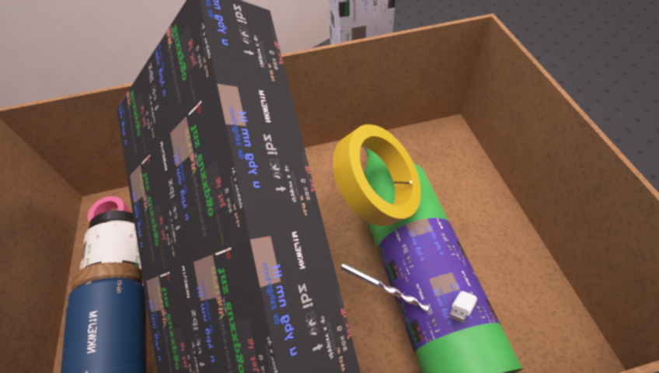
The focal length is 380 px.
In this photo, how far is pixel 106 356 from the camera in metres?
0.301

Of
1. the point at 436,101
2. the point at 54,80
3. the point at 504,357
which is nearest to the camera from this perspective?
the point at 504,357

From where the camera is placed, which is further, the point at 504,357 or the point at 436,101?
the point at 436,101

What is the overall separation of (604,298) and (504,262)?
103 mm

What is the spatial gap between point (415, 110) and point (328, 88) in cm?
15.3

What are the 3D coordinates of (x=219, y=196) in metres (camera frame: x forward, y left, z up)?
(0.237, 0.069, -0.006)

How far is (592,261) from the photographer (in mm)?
401

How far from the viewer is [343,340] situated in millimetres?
237

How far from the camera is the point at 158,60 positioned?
11.57 inches

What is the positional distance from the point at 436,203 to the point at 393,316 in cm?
13.7

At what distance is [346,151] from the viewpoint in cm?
35.5

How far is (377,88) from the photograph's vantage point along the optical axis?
0.526m

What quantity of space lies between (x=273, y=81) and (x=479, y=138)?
0.404 meters

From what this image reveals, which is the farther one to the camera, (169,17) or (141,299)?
(169,17)

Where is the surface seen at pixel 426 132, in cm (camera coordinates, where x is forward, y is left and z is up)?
(59.3, -15.1, 8.4)

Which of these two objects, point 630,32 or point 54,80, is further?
point 630,32

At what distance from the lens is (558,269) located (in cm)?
45.5

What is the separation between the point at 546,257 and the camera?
464 millimetres

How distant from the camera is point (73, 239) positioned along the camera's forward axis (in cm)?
50.8

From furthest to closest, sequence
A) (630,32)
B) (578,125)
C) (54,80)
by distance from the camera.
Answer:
(630,32)
(54,80)
(578,125)

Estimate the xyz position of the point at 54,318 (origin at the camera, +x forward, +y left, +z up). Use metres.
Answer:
(0.438, 0.317, -0.152)

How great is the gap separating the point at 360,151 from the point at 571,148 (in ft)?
0.897

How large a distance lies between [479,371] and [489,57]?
15.05 inches
